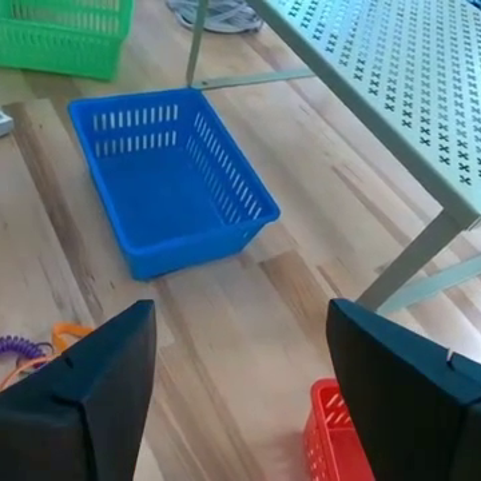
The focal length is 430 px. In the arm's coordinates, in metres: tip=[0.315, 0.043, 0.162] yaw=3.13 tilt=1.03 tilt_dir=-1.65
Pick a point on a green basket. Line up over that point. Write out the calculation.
Green basket: pixel (54, 35)
Spot straight below the gripper: (192, 462)
Gap right in the picture ≈ -0.149 m
Gap up in the picture ≈ 0.360 m
Picture right, in the arm's axes = (cos(yaw), sin(yaw)) = (cos(3.13), sin(3.13)) = (-1.000, 0.012)
Picture up, in the arm's axes = (-sin(yaw), cos(yaw)) = (-0.012, -1.000)
Move = gap right × picture right + gap up × picture up = -0.149 × (-1.000, 0.012) + 0.360 × (-0.012, -1.000) = (0.145, -0.362) m
Goal = tip + move = (0.315, 0.043) + (0.145, -0.362) = (0.460, -0.319) m
Length of the move = √(0.145² + (-0.362)²) = 0.390 m
Already lined up (within 0.02 m)? 0.390 ≥ 0.02, so no
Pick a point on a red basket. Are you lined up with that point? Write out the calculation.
Red basket: pixel (329, 448)
Spot straight below the gripper: (192, 462)
Gap right in the picture ≈ 0.064 m
Gap up in the picture ≈ -0.001 m
Picture right, in the arm's axes = (cos(yaw), sin(yaw)) = (cos(3.13), sin(3.13)) = (-1.000, 0.012)
Picture up, in the arm's axes = (-sin(yaw), cos(yaw)) = (-0.012, -1.000)
Move = gap right × picture right + gap up × picture up = 0.064 × (-1.000, 0.012) + (-0.001) × (-0.012, -1.000) = (-0.064, 0.002) m
Goal = tip + move = (0.315, 0.043) + (-0.064, 0.002) = (0.251, 0.045) m
Length of the move = √((-0.064)² + 0.002²) = 0.064 m
Lined up (within 0.02 m)? 0.064 ≥ 0.02, so no
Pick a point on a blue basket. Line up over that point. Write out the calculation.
Blue basket: pixel (190, 205)
Spot straight below the gripper: (192, 462)
Gap right in the picture ≈ -0.007 m
Gap up in the picture ≈ 0.196 m
Picture right, in the arm's axes = (cos(yaw), sin(yaw)) = (cos(3.13), sin(3.13)) = (-1.000, 0.012)
Picture up, in the arm's axes = (-sin(yaw), cos(yaw)) = (-0.012, -1.000)
Move = gap right × picture right + gap up × picture up = -0.007 × (-1.000, 0.012) + 0.196 × (-0.012, -1.000) = (0.005, -0.196) m
Goal = tip + move = (0.315, 0.043) + (0.005, -0.196) = (0.320, -0.153) m
Length of the move = √(0.005² + (-0.196)²) = 0.196 m
Already lined up (within 0.02 m)? 0.196 ≥ 0.02, so no
